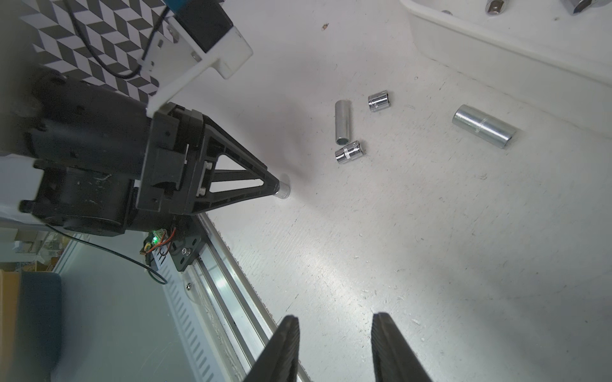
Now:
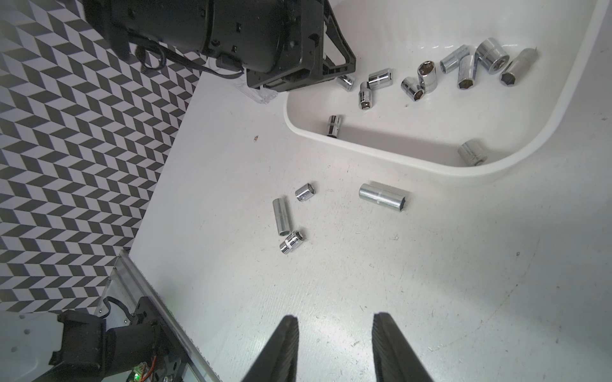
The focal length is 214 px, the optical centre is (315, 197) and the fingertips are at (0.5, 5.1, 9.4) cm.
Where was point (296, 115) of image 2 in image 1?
out of view
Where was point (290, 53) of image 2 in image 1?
out of view
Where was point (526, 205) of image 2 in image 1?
out of view
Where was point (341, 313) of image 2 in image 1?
[390, 238]
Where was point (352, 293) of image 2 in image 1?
[409, 222]
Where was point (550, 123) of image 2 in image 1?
out of view
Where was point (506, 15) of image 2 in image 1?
out of view
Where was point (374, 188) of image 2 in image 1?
[476, 113]
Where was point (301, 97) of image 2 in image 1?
out of view
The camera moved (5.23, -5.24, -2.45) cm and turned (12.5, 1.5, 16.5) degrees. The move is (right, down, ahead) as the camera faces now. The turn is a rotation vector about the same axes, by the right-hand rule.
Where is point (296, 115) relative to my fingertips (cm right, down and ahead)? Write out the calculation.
Match in image 1: out of view, so can't triangulate
Depth by eye ≈ 26.4 cm
Right of the camera ≈ -2.4 cm
Down from the camera ≈ -9.5 cm
Offset = (right, down, depth) - fingertips = (-2.4, -9.5, 26.4) - (0.5, 5.1, 9.4) = (-2.9, -14.6, 17.0) cm
Would the fingertips close on that exact spot? no
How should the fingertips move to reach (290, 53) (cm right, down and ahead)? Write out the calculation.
Match in image 1: out of view, so can't triangulate
Depth by eye ≈ 17.7 cm
Right of the camera ≈ -2.1 cm
Down from the camera ≈ -11.1 cm
Offset = (right, down, depth) - fingertips = (-2.1, -11.1, 17.7) - (0.5, 5.1, 9.4) = (-2.6, -16.2, 8.3) cm
Would the fingertips close on that exact spot? no
